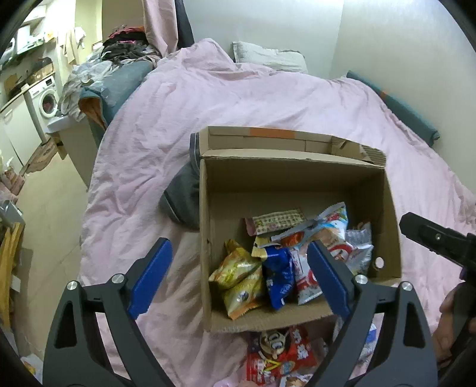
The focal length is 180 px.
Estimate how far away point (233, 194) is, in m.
0.287
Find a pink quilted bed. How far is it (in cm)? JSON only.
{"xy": [238, 98], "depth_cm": 67.9}
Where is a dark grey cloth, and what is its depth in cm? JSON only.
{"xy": [181, 196], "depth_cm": 29.6}
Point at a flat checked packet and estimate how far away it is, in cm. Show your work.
Location: (276, 220)
Edges: (273, 212), (277, 231)
Size in pixels = √((277 − 273)² + (231 − 212)²) = 19 px
Physical size ≈ 2.9 cm
Distance from the camera = focal length × physical size ÷ size in pixels = 180 × 2.9 ÷ 19 = 27.5 cm
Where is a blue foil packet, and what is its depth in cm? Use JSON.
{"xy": [278, 276], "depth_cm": 20.5}
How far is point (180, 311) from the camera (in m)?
0.201
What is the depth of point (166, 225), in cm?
28.8
